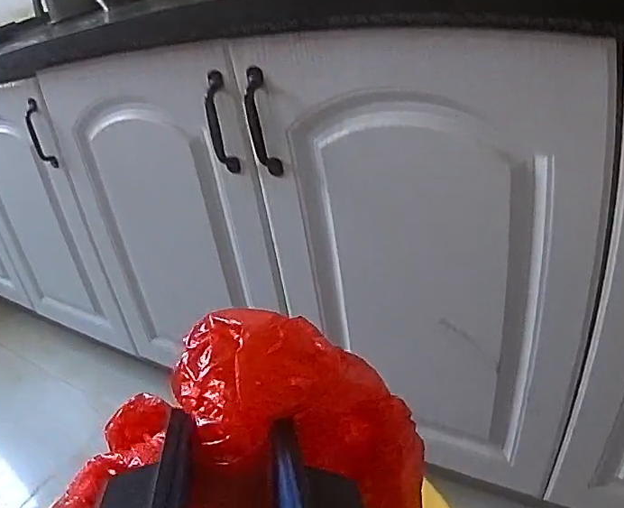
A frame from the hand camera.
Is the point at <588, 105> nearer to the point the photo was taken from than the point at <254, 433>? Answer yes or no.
No

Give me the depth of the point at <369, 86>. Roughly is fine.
20 inches

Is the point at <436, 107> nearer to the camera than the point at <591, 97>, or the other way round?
The point at <591, 97>

